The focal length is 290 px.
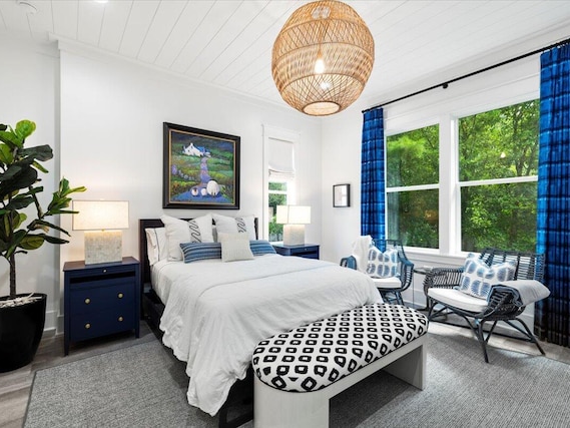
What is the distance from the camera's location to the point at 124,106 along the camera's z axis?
3238 mm

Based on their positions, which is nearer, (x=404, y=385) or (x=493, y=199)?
(x=404, y=385)

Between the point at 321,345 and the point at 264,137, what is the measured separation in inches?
133

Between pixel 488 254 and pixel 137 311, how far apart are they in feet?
11.9

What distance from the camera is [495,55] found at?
3.20 m

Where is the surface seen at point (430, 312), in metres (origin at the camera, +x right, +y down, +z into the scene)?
(1.46, 0.99, 2.97)

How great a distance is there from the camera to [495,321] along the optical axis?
100 inches

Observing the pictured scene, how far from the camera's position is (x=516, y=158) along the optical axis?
127 inches

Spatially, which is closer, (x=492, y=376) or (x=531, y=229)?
(x=492, y=376)

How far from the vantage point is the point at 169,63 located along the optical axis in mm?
3316

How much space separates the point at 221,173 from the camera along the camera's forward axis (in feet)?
12.9

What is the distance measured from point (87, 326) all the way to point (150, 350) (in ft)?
1.94

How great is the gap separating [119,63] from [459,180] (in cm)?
421

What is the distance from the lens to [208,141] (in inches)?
150

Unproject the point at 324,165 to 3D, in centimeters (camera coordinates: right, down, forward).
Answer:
(68, -84, 511)

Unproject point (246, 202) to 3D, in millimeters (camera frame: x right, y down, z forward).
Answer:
(-560, -162, 4215)

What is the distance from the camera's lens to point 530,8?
2.53 m

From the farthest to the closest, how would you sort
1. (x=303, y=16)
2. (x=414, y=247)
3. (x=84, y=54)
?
(x=414, y=247) > (x=84, y=54) > (x=303, y=16)

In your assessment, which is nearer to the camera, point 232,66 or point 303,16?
point 303,16

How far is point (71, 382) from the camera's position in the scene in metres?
2.03

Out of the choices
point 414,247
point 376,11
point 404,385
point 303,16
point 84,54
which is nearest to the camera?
point 303,16

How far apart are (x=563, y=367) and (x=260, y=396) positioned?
7.97ft

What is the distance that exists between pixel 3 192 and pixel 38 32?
5.57 feet
